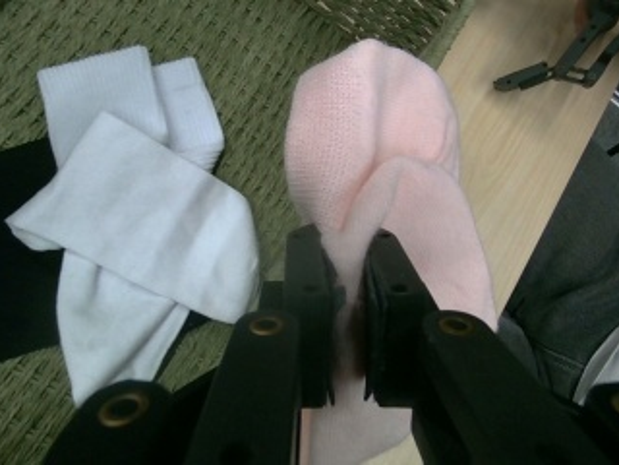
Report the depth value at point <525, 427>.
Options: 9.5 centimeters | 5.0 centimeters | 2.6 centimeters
5.0 centimeters
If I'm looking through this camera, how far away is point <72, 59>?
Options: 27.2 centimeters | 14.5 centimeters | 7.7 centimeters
27.2 centimeters
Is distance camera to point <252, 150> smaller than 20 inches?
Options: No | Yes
Yes
